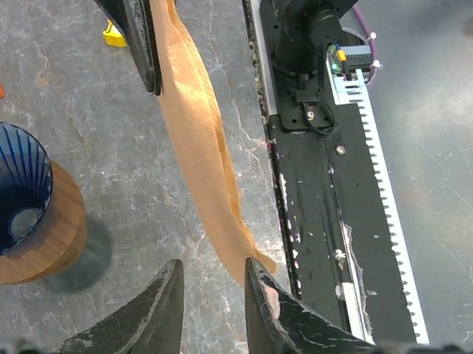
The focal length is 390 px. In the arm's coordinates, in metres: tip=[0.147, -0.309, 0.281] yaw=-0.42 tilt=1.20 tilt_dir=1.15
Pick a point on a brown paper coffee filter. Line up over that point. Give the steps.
Brown paper coffee filter: at (186, 99)
Where the gripper would land: (216, 320)
Gap right in the picture ≈ -0.007 m
Gap up in the picture ≈ 0.037 m
Picture right, in the arm's axes = (cos(yaw), sin(yaw)) = (cos(-0.42), sin(-0.42)) = (0.913, -0.408)
Picture up, in the arm's axes = (-sin(yaw), cos(yaw)) = (0.408, 0.913)
Move = gap right × picture right + gap up × picture up = -0.007 × (0.913, -0.408) + 0.037 × (0.408, 0.913) = (0.009, 0.037) m
Target = tip + move = (0.147, -0.309) + (0.009, 0.037) = (0.156, -0.272) m
Length of the move = √(0.009² + 0.037²) = 0.038 m
Lined up before the move (within 0.02 m)? 0.038 ≥ 0.02, so no
